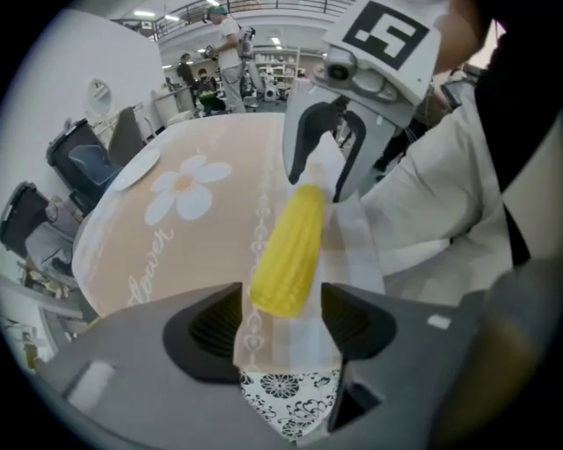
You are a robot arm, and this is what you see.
Pixel (x=261, y=102) sits deeper in the scene than the cob at (x=289, y=251), by 309.3 centimeters.
Pixel (x=173, y=165) sits deeper in the scene than pixel (x=319, y=202), by 7.8 centimeters.
Pixel (x=264, y=185) sits deeper in the scene than pixel (x=310, y=337), by 10.0 centimeters.
Pixel (x=337, y=225) sits deeper in the scene than pixel (x=309, y=297), by 4.7 centimeters.
